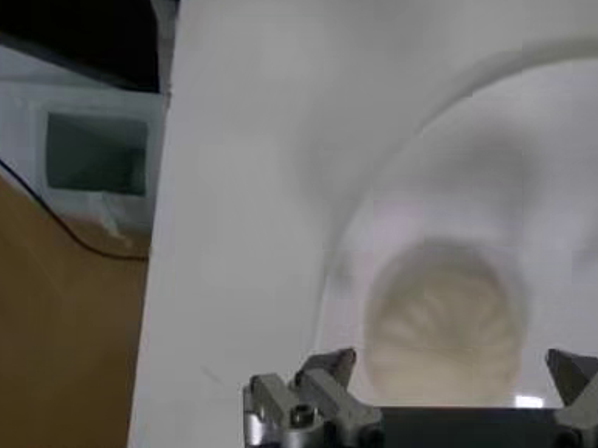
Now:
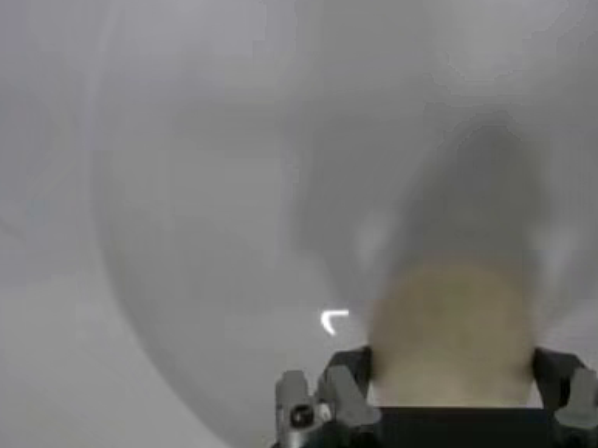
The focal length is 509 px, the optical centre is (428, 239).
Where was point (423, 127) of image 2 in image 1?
[586, 315]
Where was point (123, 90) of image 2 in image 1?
[345, 278]
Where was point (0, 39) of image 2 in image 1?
[240, 225]
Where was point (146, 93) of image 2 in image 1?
[362, 280]
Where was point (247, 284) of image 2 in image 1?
hidden
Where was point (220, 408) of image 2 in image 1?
out of view
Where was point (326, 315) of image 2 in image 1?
out of view
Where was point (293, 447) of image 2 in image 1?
on the gripper
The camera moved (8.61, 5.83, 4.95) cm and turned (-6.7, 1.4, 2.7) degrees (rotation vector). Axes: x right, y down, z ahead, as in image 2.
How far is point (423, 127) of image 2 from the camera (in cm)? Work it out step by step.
In image 1: (586, 315)
Lens distortion: small
With the camera's turn undone = (586, 315) rotated by (6.7, -1.4, -2.7) degrees = (573, 248)
Disparity in x = 573 - 423 = 150 px
Pixels from centre = 573 - 428 = 145 px
Depth = (focal length × move right - pixels from centre × move ahead) / disparity = (509 × 8.61 - 145 × 4.95) / 150 = (4382.49 - 717.75) / 150 = 3664.74 / 150 = 24.4 cm
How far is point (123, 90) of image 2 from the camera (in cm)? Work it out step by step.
In image 1: (345, 278)
Lens distortion: small
With the camera's turn undone = (345, 278) rotated by (6.7, -1.4, -2.7) degrees = (333, 223)
Disparity in x = 333 - 123 = 210 px
Pixels from centre = 333 - 428 = -95 px
Depth = (focal length × move right - pixels from centre × move ahead) / disparity = (509 × 8.61 - (-95) × 4.95) / 210 = (4382.49 - (-470.25)) / 210 = 4852.74 / 210 = 23.1 cm
